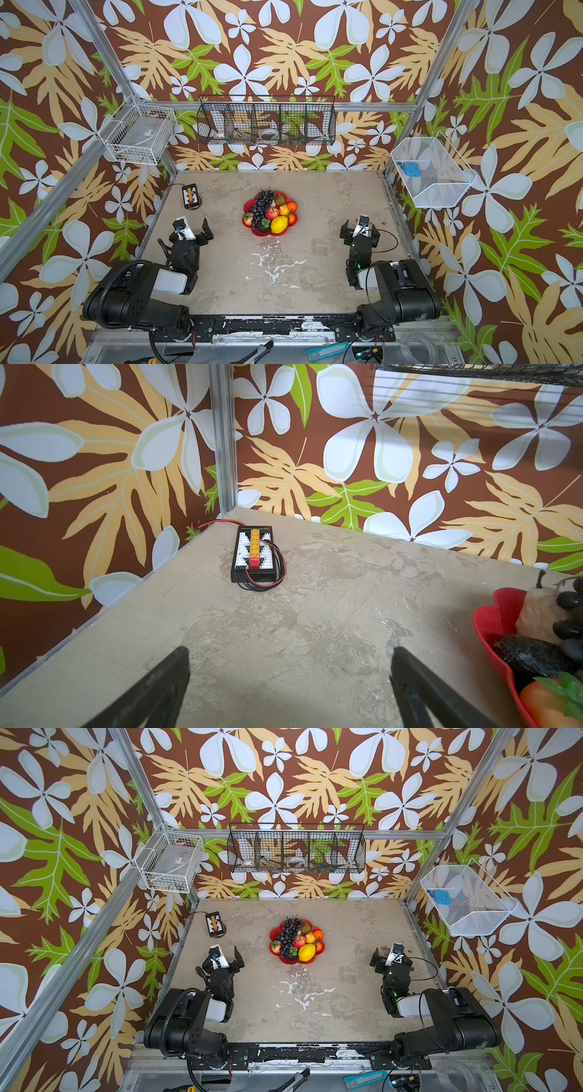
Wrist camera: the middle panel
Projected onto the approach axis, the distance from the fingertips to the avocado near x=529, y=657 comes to 0.057 metres.
